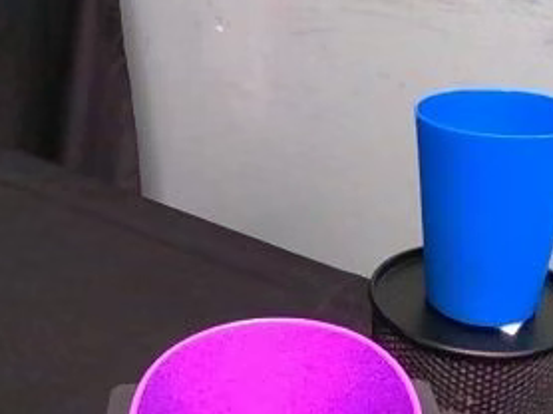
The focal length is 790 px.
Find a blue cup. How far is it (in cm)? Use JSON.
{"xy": [500, 150], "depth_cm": 27.0}
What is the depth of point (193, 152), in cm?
103.3
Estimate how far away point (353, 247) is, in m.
0.890
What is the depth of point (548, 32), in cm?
66.1
